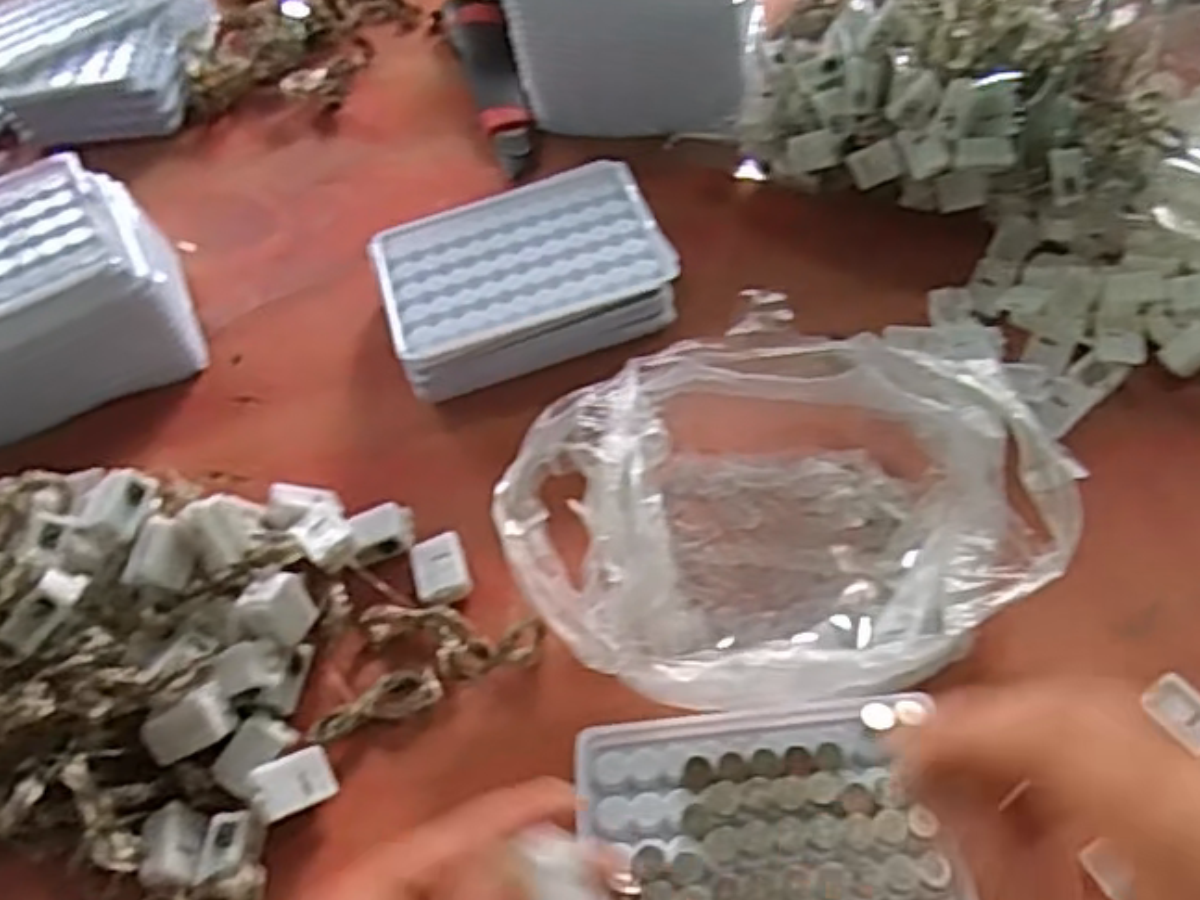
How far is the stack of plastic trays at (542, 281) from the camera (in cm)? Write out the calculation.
Edges: (389, 335), (672, 244)
Real size ≈ 14.6 cm
Size in the image = √((672 - 389)² + (335 - 244)²) = 297 px
Focal length ≈ 1070 px
Depth = focal length × real size / size in the image = 1070 × 14.6 / 297 = 52.6 cm
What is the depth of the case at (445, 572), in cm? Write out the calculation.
Edges: (430, 537), (449, 604)
Real size ≈ 2.9 cm
Size in the image = √((449 - 430)² + (604 - 537)²) = 70 px
Depth = focal length × real size / size in the image = 1070 × 2.9 / 70 = 44.3 cm
